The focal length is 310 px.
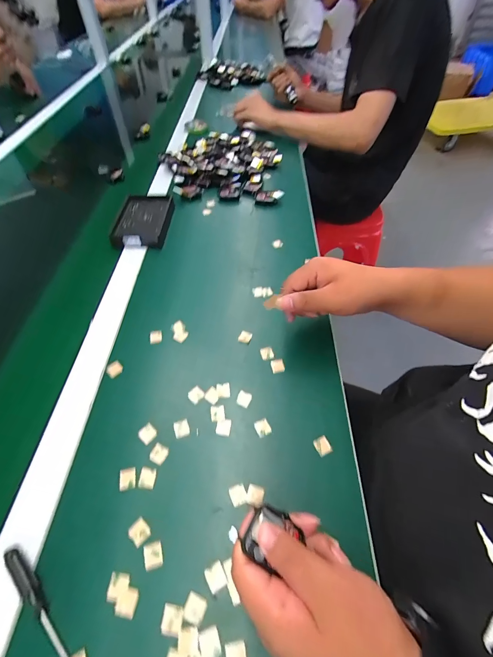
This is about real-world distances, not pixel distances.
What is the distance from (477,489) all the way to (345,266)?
0.767ft

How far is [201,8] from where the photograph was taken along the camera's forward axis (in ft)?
4.243

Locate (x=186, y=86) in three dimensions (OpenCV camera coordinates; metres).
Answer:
(-0.236, -0.945, 1.195)

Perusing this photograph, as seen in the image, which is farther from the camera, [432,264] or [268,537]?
[432,264]

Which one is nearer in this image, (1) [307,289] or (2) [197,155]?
(1) [307,289]

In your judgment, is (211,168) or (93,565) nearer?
(93,565)

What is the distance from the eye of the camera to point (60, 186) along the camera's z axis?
1259 millimetres

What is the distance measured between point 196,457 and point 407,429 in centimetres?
22.9

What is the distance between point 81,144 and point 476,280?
158.4 cm

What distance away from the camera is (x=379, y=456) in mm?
347

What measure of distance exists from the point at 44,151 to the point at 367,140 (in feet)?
3.791

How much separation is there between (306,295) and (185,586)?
0.960 ft

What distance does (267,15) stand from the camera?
2.026 meters

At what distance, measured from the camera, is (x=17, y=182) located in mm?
873

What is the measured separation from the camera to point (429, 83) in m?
0.662

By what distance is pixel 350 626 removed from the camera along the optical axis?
0.183 metres

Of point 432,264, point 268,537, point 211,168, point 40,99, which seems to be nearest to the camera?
point 268,537

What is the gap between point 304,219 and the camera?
613mm

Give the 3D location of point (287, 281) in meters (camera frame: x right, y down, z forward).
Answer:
(0.049, -0.056, 0.362)

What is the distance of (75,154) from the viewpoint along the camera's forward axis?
4.317 ft

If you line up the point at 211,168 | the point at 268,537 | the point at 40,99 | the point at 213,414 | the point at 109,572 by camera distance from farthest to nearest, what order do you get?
the point at 40,99 > the point at 211,168 > the point at 213,414 > the point at 109,572 > the point at 268,537

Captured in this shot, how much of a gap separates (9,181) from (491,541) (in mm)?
1187

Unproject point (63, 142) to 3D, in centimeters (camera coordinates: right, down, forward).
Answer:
(-76.1, -77.7, 127.8)
